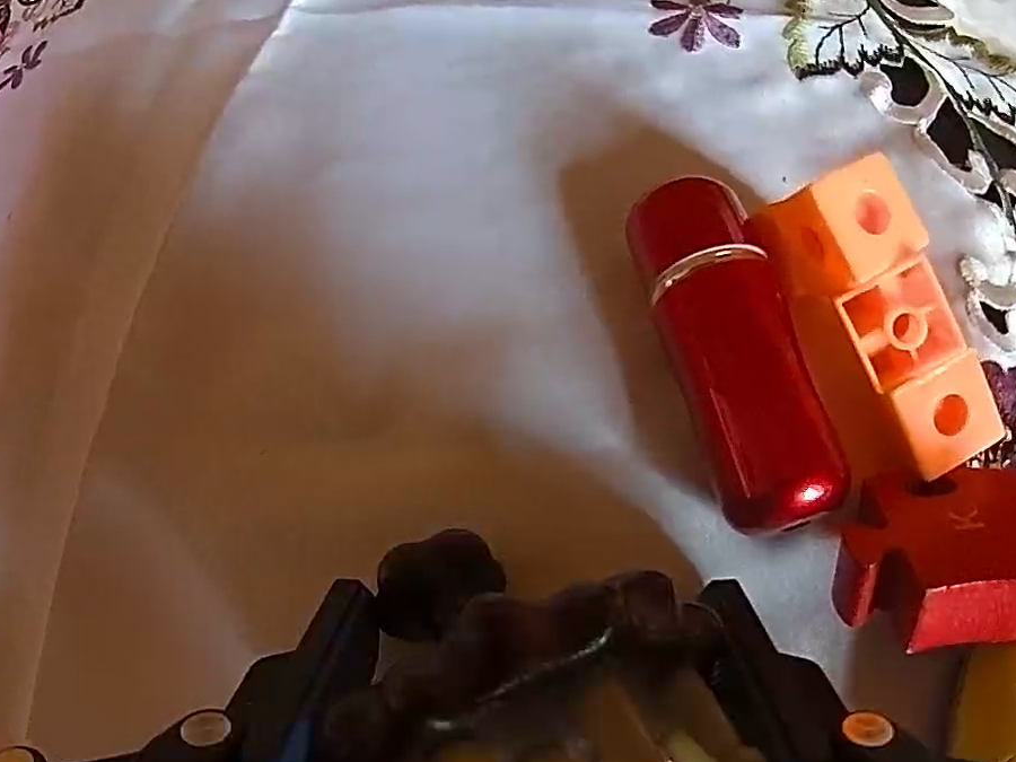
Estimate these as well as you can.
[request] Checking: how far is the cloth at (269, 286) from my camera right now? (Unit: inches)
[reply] 6 in
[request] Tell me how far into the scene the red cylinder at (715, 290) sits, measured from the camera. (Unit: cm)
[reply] 12 cm
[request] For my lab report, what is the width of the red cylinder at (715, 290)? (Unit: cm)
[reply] 2 cm
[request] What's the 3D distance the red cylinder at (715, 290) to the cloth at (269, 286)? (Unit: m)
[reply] 0.10 m
